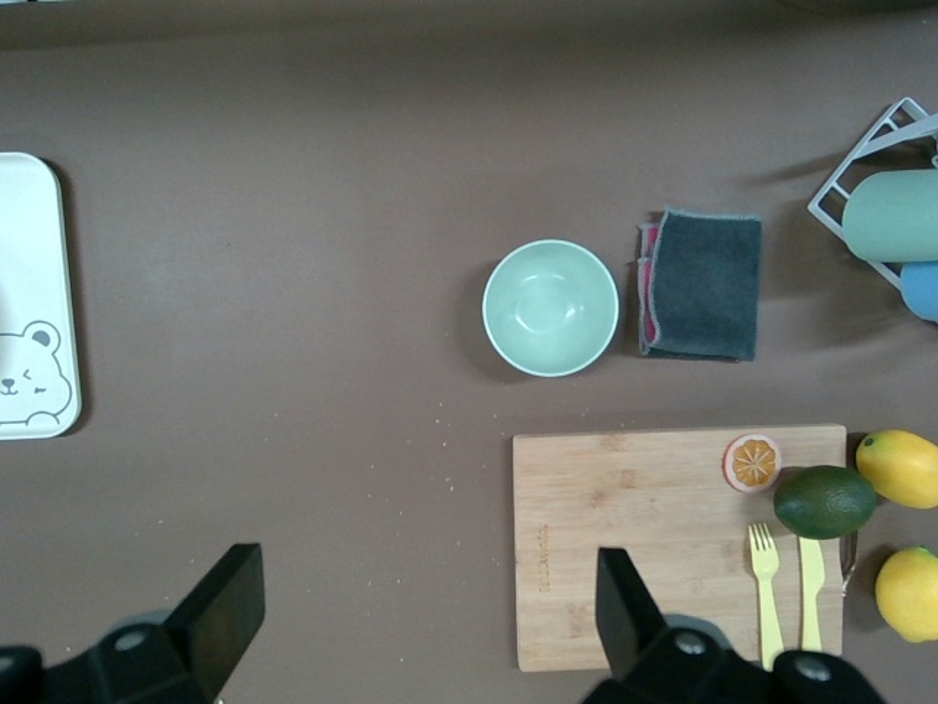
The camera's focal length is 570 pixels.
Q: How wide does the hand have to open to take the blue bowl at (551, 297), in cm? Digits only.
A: 12.0
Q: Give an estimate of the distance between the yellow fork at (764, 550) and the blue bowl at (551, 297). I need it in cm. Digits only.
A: 32.3
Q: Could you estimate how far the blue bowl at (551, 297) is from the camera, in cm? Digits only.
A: 53.3
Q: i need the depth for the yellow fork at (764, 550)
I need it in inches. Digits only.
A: 21.6
